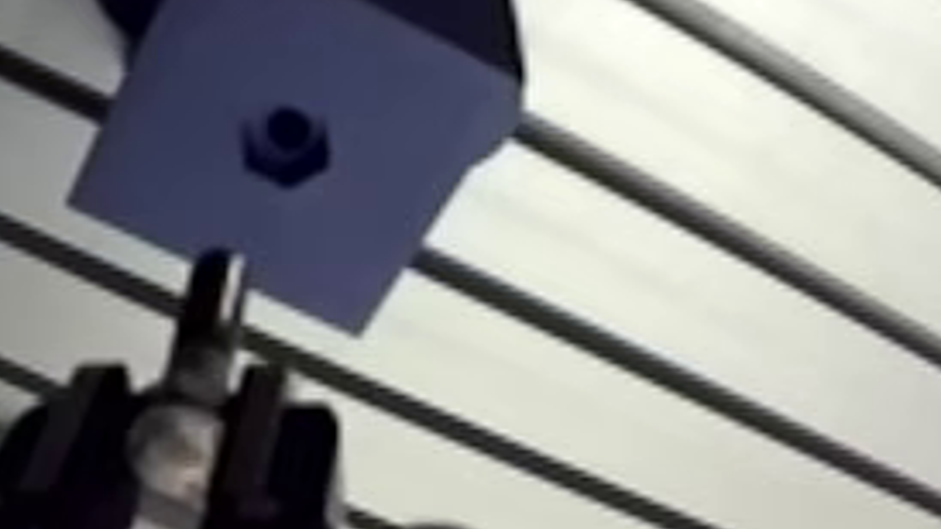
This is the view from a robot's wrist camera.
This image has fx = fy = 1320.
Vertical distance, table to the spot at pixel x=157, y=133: 7.1 cm
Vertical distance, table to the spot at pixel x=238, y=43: 7.1 cm
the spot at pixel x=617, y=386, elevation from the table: 0.0 cm
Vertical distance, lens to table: 31.7 cm
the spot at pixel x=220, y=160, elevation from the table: 7.1 cm
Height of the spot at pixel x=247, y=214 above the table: 7.1 cm
